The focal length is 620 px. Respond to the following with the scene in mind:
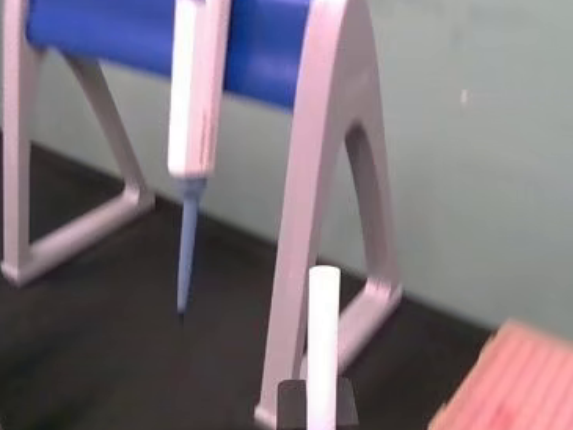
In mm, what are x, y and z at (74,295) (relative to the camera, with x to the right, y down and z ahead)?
(-180, 68, 528)

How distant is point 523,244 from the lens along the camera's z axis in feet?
2.456

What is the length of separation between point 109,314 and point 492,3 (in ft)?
1.578

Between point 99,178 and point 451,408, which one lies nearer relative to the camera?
point 451,408

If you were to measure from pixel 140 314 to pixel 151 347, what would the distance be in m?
0.039

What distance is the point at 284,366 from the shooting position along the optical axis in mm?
387

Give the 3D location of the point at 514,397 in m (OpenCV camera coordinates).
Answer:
(0.132, 0.106, 0.366)

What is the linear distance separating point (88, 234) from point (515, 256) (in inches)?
19.75

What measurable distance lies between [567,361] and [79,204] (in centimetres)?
48.3

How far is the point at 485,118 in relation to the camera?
2.281 feet

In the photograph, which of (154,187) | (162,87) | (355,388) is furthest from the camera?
(154,187)

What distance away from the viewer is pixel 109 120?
1.870 ft

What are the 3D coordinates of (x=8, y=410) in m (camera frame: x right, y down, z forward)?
(-0.193, 0.135, 0.433)

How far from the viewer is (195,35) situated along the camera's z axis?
335 millimetres

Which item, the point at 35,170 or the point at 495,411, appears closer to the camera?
the point at 495,411

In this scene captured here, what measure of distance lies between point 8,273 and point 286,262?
0.982 ft

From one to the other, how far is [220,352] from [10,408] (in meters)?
0.151

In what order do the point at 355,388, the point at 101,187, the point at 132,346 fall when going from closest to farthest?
the point at 355,388, the point at 132,346, the point at 101,187

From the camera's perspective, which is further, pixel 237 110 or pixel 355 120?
pixel 237 110

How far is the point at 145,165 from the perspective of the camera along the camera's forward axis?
1.095 m

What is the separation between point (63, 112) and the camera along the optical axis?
1212 millimetres

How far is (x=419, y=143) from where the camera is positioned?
0.760m

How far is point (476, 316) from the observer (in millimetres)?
845
